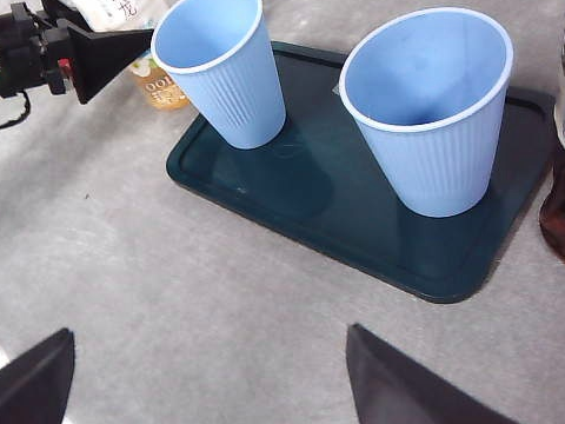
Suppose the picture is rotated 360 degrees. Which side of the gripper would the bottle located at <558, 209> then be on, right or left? right
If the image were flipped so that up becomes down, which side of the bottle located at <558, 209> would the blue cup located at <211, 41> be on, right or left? left
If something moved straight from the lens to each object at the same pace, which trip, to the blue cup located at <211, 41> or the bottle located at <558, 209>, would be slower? the blue cup
